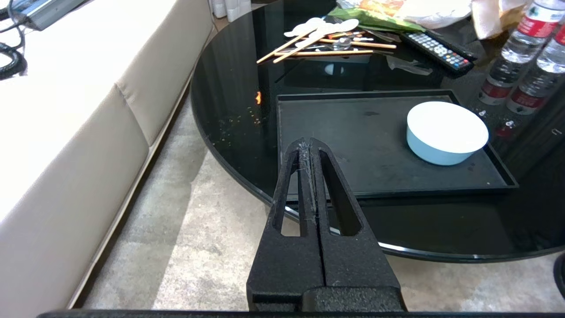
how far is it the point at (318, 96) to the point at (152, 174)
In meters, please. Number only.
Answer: 0.713
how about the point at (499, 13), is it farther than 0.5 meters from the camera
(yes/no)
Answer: yes
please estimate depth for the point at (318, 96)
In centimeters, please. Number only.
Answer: 57.0
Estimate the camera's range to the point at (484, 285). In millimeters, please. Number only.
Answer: 765
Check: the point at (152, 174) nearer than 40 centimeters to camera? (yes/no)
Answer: no
